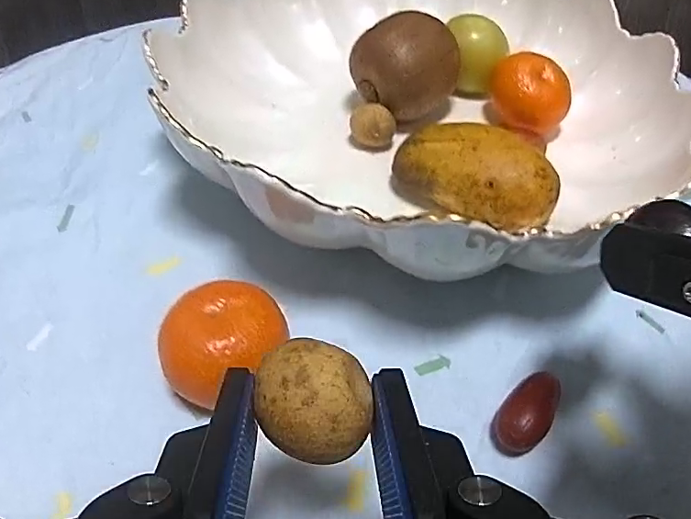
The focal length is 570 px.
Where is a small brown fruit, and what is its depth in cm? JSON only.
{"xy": [373, 124], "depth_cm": 27.7}
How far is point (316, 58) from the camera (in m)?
0.346
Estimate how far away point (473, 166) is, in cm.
23.0
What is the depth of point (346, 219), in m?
0.180
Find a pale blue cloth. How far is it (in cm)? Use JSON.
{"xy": [41, 232], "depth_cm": 25.2}
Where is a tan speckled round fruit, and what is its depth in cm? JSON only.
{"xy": [311, 389], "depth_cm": 10.7}
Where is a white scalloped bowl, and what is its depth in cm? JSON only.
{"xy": [255, 99], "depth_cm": 31.0}
